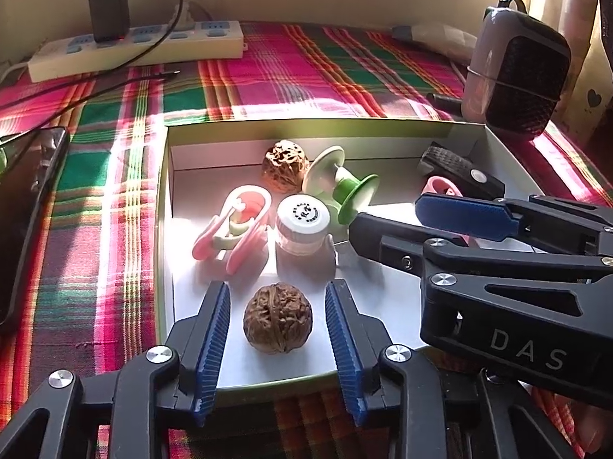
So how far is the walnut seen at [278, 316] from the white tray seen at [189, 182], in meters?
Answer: 0.110 m
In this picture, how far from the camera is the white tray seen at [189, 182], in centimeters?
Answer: 20.1 cm
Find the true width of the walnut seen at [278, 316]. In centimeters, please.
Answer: 2.7 cm
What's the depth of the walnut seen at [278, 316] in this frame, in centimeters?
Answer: 12.3 cm
